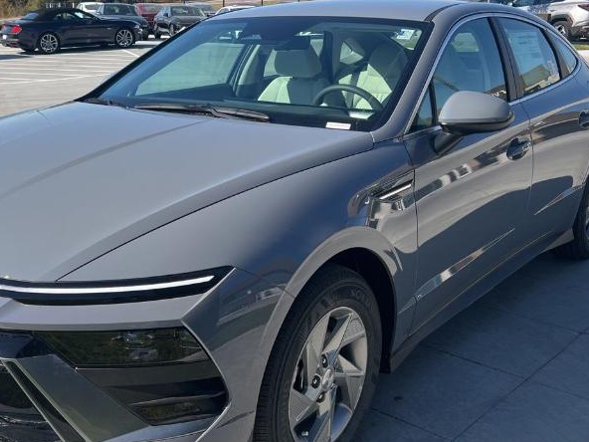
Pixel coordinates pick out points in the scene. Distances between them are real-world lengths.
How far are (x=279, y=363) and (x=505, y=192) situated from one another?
5.82ft

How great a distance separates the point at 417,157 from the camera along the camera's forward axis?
3.06 metres

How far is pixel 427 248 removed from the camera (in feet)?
10.2

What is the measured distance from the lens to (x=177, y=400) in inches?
83.5

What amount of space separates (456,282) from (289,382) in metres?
1.27

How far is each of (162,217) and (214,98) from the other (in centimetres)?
138

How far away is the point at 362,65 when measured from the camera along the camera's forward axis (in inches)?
135

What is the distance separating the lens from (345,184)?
2670 millimetres

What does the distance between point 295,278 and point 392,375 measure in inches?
55.7

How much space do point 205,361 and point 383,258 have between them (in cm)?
93

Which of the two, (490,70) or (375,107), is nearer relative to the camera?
(375,107)

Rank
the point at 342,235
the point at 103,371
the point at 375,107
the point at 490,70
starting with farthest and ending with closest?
the point at 490,70, the point at 375,107, the point at 342,235, the point at 103,371

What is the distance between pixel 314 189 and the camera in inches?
101

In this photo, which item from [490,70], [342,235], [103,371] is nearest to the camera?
[103,371]

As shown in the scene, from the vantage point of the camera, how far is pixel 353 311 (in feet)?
8.95

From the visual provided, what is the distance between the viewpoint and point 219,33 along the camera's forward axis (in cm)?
403

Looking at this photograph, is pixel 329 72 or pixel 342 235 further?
pixel 329 72

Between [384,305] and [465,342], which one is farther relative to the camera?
[465,342]

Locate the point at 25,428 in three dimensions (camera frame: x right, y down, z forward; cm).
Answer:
(-73, 57, 209)

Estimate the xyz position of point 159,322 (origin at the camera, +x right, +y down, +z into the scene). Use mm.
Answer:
(-353, 265, 2037)

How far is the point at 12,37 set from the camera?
22.7 m

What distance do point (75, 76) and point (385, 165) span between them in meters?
14.7

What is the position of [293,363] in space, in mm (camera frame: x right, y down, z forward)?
(-7, 437, 2430)
